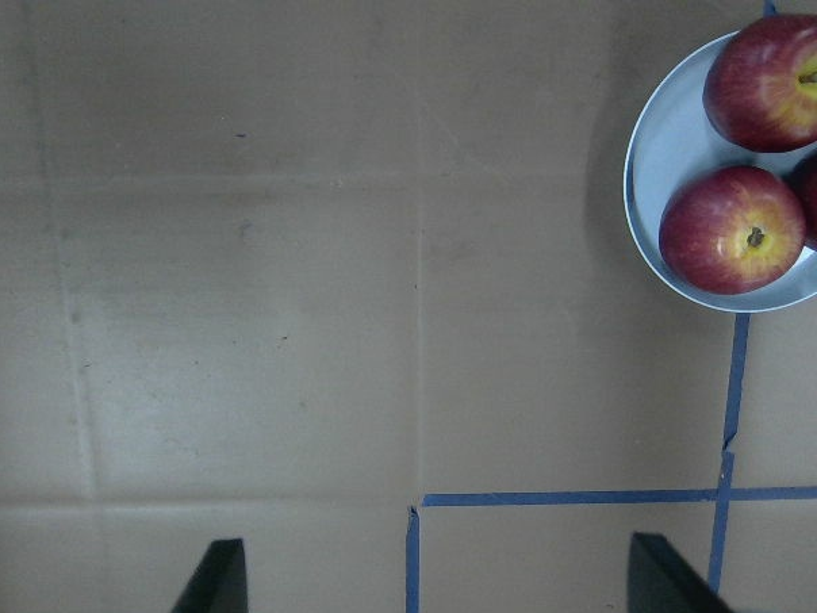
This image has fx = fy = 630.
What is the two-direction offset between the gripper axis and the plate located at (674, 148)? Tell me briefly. Go 17.9 cm right and 15.2 cm up.
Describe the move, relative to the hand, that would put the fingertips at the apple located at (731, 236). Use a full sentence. The fingertips need to go 18.8 cm right, 9.1 cm up and 21.3 cm forward.
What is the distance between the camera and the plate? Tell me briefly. Around 41.7 cm.
